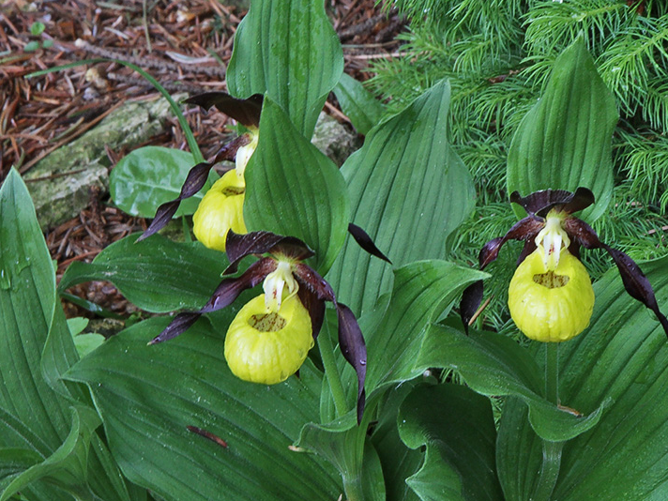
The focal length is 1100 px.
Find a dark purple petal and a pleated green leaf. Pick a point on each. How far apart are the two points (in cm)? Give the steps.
Dark purple petal: pixel (353, 351), depth ≈ 35.7 cm
Pleated green leaf: pixel (402, 198), depth ≈ 43.5 cm
Offset in the image plane ≈ 5.3 cm
Depth offset = 43.5 - 35.7 = 7.8 cm
Straight-line distance = √(offset in the image plane² + depth offset²) = √(5.3² + 7.8²) = 9.4 cm
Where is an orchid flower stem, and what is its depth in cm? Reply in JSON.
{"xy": [331, 370], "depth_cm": 38.3}
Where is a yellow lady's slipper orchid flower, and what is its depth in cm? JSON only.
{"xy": [278, 310], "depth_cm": 36.2}
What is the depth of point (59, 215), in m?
0.619
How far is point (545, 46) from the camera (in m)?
0.479
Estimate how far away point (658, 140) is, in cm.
47.9
